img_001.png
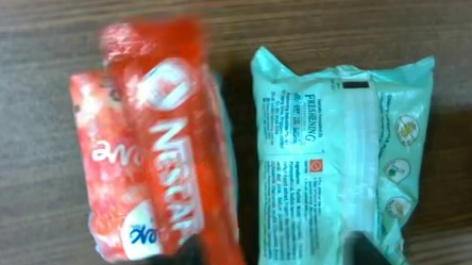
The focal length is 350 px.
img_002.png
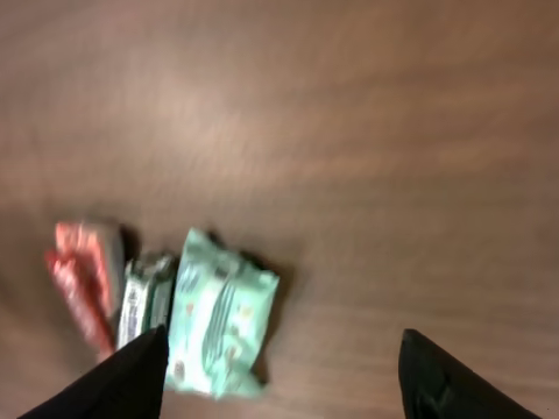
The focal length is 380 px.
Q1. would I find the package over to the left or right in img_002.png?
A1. left

